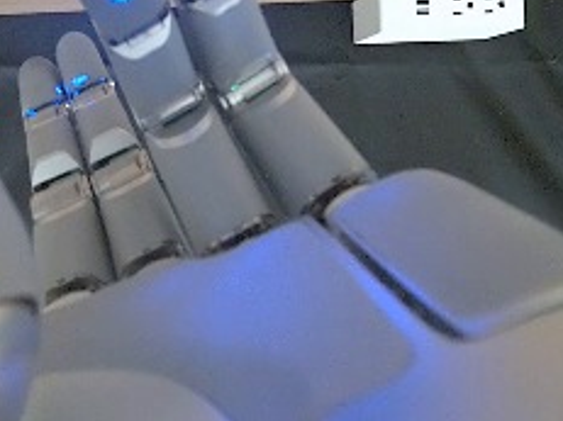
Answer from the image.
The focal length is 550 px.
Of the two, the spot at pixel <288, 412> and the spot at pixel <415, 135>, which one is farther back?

The spot at pixel <415, 135>

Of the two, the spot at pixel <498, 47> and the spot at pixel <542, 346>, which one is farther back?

The spot at pixel <498, 47>

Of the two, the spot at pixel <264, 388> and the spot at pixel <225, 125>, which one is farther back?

The spot at pixel <225, 125>

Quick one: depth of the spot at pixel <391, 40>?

58.4 centimeters

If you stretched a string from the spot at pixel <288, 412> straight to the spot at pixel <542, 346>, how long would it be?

2.7 centimeters

